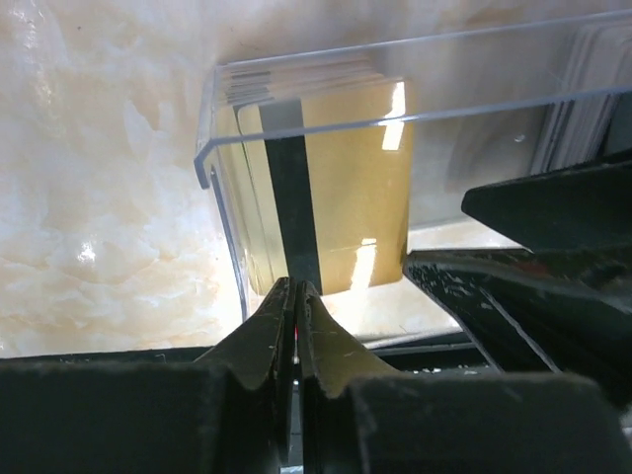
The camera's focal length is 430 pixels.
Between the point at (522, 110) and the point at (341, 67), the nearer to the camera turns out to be the point at (341, 67).
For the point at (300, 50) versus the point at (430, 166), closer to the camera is the point at (300, 50).
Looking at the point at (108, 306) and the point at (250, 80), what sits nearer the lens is the point at (250, 80).
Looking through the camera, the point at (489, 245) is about 23 cm away.
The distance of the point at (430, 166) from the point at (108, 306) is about 17 cm.
